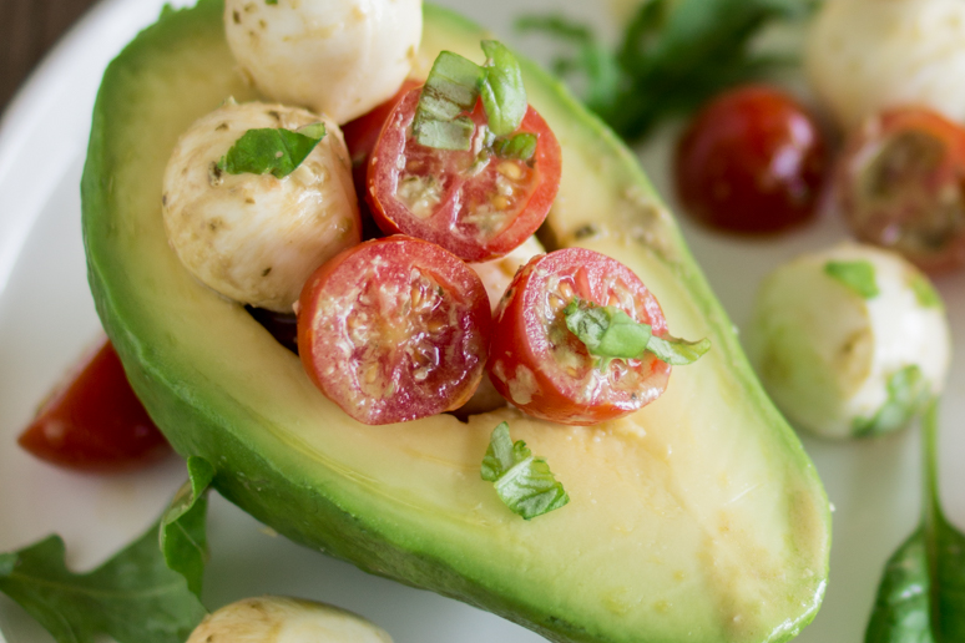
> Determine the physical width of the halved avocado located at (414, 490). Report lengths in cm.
6.1 cm
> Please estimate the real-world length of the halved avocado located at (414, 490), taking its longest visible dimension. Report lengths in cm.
10.6 cm
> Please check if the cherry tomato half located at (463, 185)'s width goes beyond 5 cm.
Nope
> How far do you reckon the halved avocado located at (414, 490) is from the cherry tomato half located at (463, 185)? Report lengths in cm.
3.9 cm
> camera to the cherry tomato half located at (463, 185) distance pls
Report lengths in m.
0.307 m
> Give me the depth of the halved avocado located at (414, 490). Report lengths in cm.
29.7 cm
